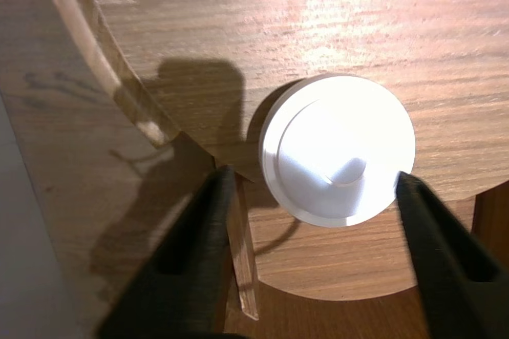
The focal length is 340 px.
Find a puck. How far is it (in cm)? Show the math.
Position in the image: (336, 149)
Opposite edges: (259, 151), (415, 151)
Span in pixels = 415 - 259 = 156 px
Actual span: about 7.5 cm
Depth = focal length * actual span / span in pixels = 340 * 7.5 / 156 = 16.3 cm
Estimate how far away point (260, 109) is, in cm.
20.6
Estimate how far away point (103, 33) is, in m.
0.18
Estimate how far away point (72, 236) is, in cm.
91.6
